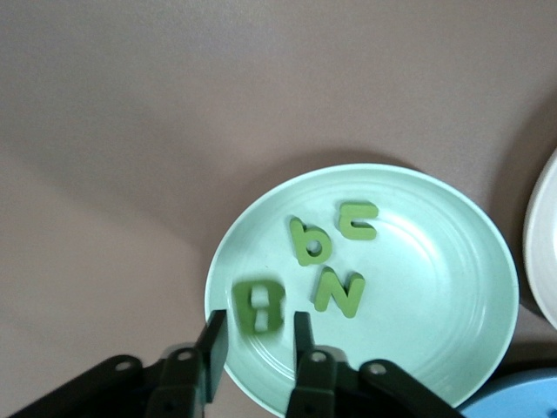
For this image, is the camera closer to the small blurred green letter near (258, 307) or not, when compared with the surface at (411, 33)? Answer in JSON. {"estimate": false}
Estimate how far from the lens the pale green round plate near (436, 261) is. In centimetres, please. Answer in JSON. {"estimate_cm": 21.6}
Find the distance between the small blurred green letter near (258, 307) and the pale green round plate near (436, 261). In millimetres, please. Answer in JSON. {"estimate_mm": 122}
